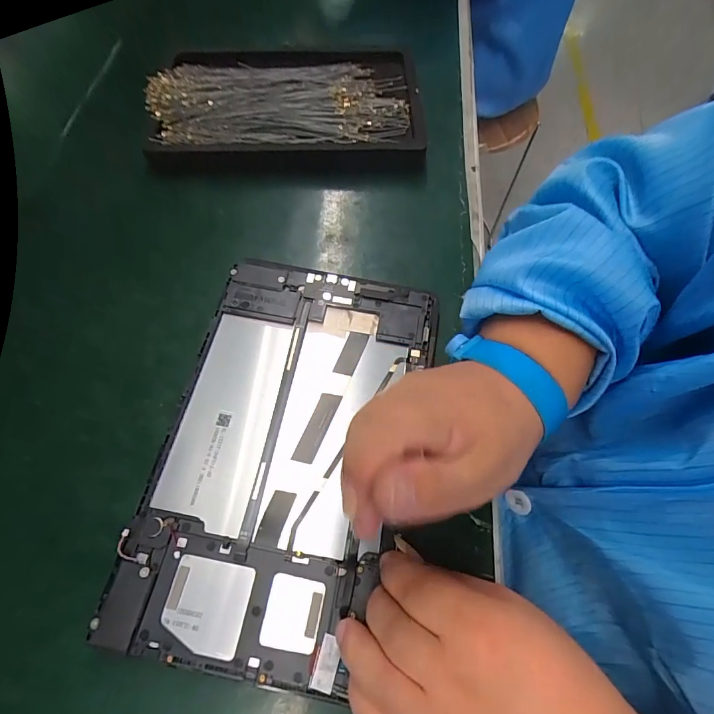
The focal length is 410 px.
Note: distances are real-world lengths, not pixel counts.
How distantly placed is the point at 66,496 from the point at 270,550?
0.132 m

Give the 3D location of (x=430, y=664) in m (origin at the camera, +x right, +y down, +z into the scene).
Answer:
(0.030, 0.124, 0.164)

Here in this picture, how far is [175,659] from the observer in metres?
0.202

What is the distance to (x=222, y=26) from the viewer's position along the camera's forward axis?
0.929 metres

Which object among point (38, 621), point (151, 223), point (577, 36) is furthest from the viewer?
point (577, 36)

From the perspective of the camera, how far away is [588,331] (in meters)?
0.203

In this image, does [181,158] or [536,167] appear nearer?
[181,158]

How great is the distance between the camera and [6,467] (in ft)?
0.839

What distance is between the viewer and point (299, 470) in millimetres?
242

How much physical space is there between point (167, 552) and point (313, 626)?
8.7 centimetres

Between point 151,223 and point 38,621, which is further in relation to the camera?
point 151,223

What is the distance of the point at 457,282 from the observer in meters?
0.323

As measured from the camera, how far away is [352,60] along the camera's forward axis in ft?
1.387

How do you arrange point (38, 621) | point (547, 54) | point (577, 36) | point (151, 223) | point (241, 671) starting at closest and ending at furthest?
point (241, 671)
point (38, 621)
point (151, 223)
point (547, 54)
point (577, 36)

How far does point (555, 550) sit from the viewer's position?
0.895ft

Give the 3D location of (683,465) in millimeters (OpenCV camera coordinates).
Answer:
(152, 50, 190)

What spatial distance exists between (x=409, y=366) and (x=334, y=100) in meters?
0.285

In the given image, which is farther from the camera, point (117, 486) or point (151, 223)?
point (151, 223)

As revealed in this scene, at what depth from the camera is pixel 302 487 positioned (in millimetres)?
238

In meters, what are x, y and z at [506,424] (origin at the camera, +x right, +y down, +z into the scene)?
(0.065, 0.029, 0.177)

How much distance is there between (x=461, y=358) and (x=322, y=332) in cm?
10.2

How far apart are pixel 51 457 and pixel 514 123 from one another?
3.393ft

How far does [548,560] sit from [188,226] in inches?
14.56
